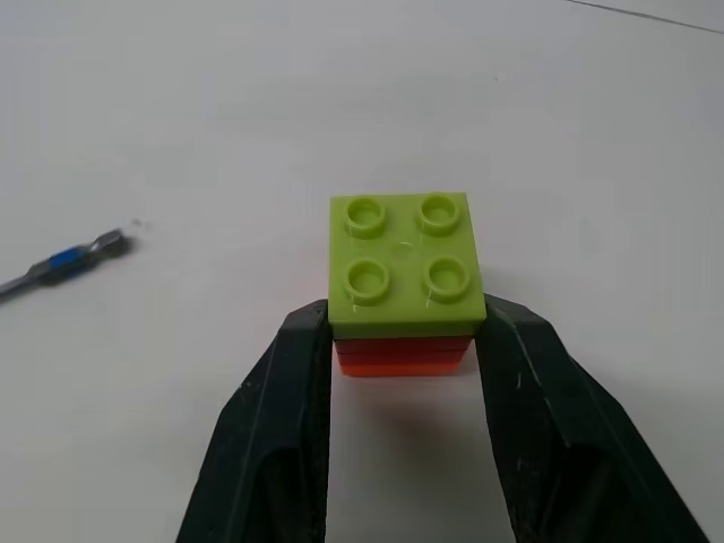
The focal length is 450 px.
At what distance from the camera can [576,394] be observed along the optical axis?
0.063 m

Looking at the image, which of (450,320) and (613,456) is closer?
(613,456)

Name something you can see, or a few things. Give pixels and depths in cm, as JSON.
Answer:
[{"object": "green-and-red brick", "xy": [405, 281], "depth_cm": 8.7}]

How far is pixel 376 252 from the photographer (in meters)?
0.090

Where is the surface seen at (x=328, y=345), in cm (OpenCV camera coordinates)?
(-0.6, 1.4, 8.5)

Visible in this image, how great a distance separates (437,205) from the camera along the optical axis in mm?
95

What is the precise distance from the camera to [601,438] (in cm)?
5.9

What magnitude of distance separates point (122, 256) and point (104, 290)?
0.013 m

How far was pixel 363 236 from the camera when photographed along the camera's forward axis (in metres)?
0.091

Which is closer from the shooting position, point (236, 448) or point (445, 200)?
point (236, 448)

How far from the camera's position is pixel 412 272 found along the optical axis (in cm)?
8.8

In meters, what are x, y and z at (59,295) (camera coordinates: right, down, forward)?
(-0.091, 0.007, 0.133)

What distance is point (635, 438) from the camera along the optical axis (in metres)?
0.060

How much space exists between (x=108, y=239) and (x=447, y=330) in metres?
0.114

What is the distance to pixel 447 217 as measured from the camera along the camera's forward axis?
96mm

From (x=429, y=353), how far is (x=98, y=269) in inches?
4.19
